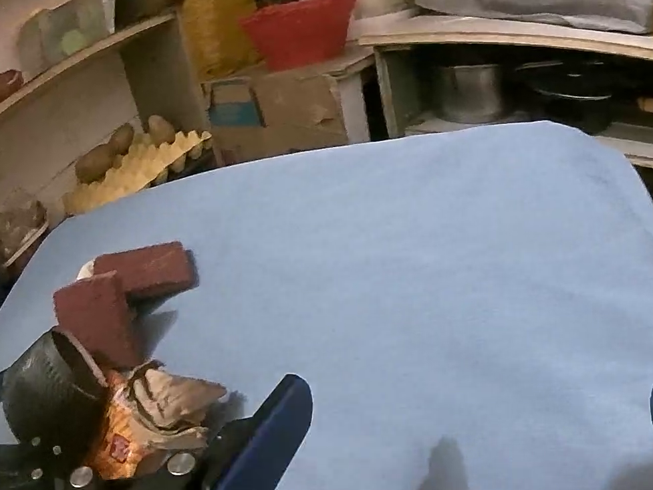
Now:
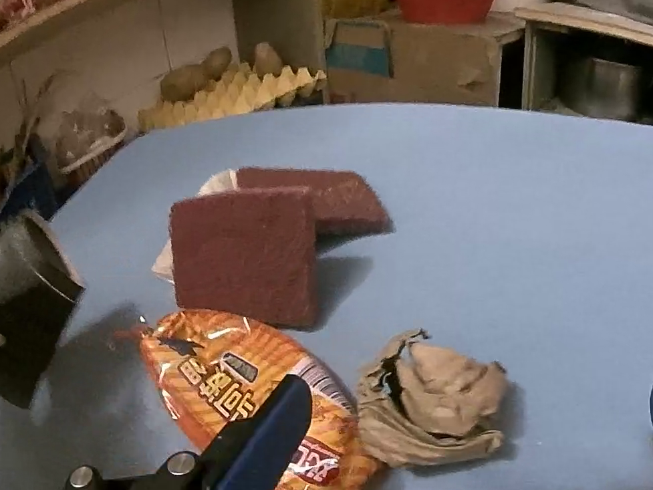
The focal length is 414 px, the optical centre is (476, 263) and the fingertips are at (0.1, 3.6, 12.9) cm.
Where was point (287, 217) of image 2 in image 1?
[104, 295]
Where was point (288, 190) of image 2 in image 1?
[106, 275]
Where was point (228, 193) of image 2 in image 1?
[77, 282]
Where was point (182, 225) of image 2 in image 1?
[61, 309]
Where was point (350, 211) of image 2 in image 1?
[162, 277]
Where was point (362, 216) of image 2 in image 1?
[171, 279]
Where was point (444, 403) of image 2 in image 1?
[154, 406]
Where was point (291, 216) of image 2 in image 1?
[107, 294]
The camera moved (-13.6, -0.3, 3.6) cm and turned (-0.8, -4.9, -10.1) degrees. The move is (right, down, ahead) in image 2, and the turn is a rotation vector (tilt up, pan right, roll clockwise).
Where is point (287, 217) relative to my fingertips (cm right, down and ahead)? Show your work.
Same point in image 1: (104, 295)
Lens distortion: too large to triangulate
Depth: about 16.6 cm
Right of the camera: about -8.2 cm
Down from the camera: about -2.0 cm
From the fingertips = (right, down, depth) - fingertips = (-8.2, -2.0, 16.6) - (0.1, 3.6, 12.9) = (-8.3, -5.6, 3.7) cm
Is that point where the fingertips would close? no
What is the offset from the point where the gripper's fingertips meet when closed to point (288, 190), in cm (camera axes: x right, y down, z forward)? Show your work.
Same point in image 1: (106, 275)
Lens distortion: too large to triangulate
Depth: about 16.5 cm
Right of the camera: about -8.2 cm
Down from the camera: about -3.2 cm
From the fingertips = (right, down, depth) - fingertips = (-8.2, -3.2, 16.5) - (0.1, 3.6, 12.9) = (-8.3, -6.8, 3.6) cm
Is that point where the fingertips would close? no
